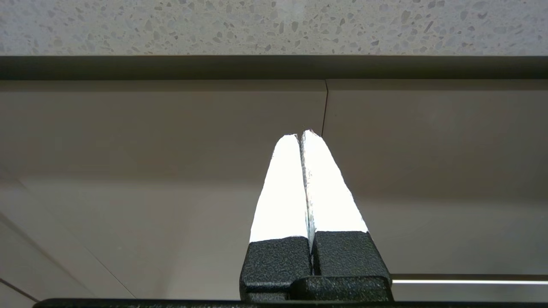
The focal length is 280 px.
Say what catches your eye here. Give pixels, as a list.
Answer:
- cabinet fronts (171,137)

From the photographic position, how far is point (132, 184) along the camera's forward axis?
424 mm

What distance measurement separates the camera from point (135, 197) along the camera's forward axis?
438 millimetres
